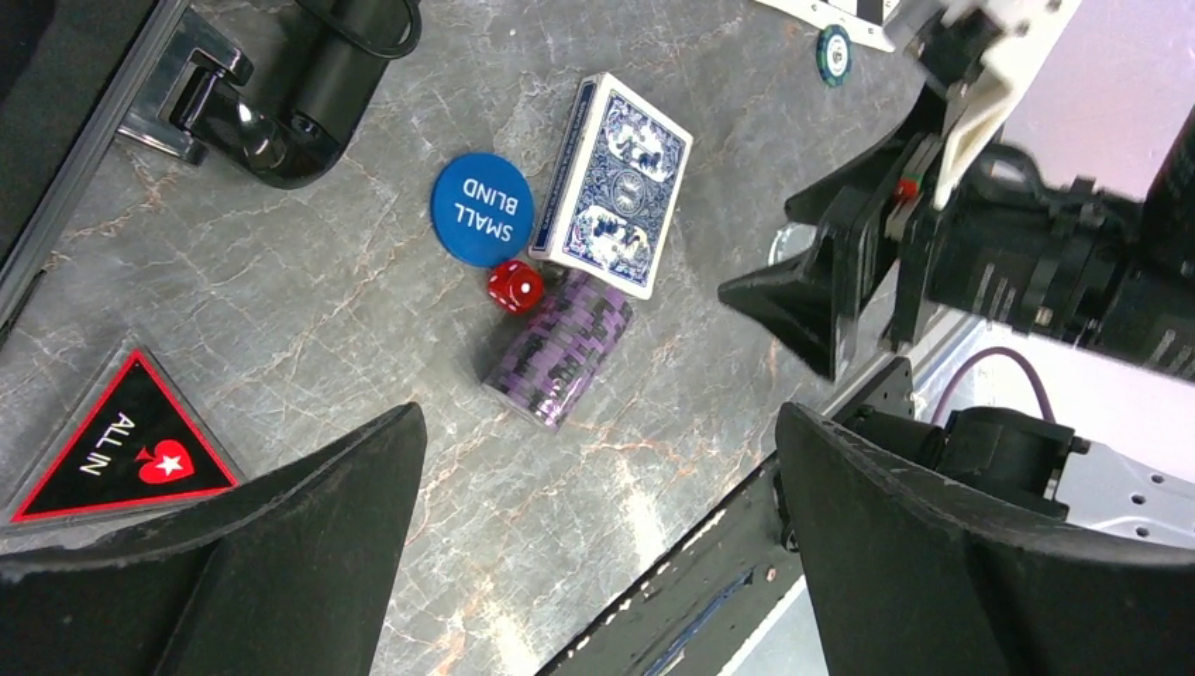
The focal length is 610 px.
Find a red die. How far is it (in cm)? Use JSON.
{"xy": [516, 285], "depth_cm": 26.5}
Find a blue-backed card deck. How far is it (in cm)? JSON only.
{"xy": [599, 235], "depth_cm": 28.6}
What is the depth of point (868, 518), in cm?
9.7
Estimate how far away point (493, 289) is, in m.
0.267
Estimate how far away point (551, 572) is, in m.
0.320
